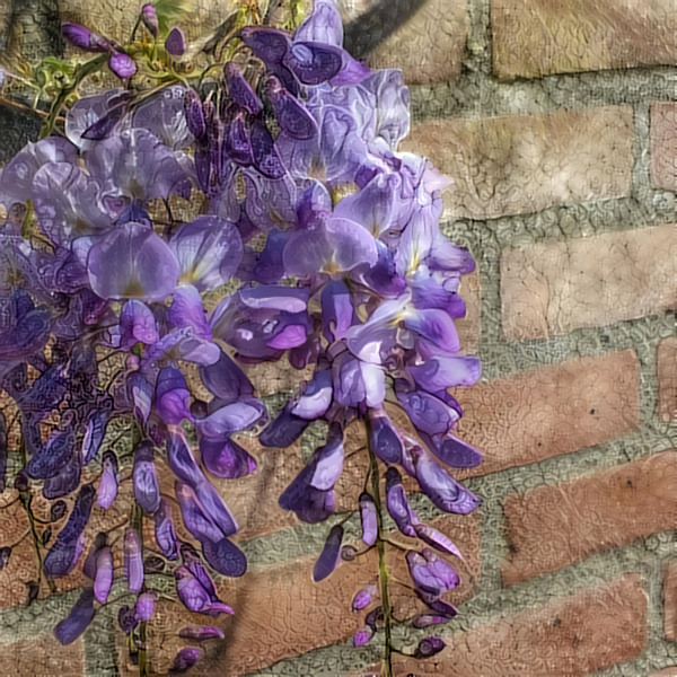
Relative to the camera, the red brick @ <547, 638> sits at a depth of 92.7 centimeters.
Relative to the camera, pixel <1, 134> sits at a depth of 71.7 centimeters.
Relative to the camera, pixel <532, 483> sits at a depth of 90.0 centimeters.
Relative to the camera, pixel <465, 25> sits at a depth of 81.3 centimeters.
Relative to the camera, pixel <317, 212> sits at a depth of 64.3 centimeters.
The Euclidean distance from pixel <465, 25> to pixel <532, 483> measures 29.5 centimeters.
